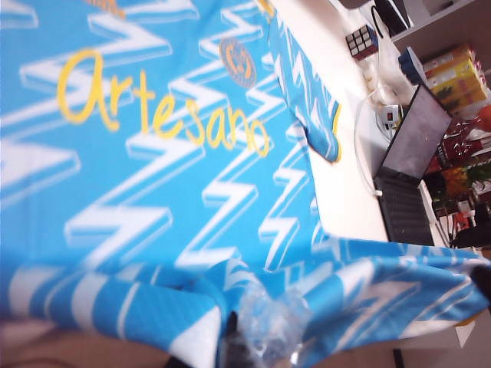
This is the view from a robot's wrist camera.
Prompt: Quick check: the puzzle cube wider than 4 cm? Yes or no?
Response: Yes.

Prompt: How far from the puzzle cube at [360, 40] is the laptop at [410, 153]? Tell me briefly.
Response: I'd say 31.2 cm.

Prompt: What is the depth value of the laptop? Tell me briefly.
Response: I'd estimate 81.7 cm.

